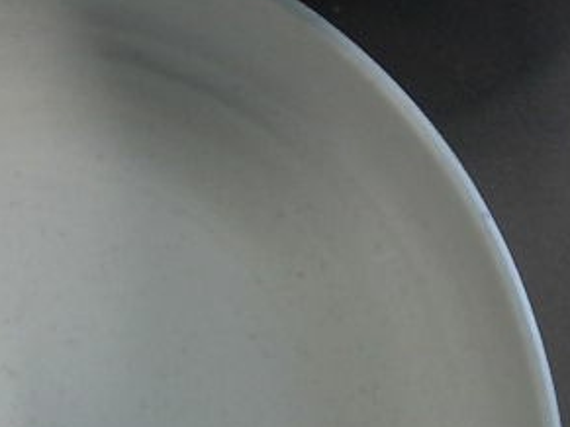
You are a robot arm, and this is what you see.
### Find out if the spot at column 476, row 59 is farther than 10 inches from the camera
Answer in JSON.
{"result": false}

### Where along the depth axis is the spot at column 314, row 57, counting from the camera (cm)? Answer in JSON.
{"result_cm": 16.6}

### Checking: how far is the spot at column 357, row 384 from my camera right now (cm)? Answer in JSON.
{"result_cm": 17.1}

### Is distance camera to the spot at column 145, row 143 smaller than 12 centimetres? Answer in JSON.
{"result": false}

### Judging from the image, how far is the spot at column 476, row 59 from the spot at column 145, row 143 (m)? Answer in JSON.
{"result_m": 0.069}

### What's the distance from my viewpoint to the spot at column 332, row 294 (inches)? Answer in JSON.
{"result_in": 6.9}

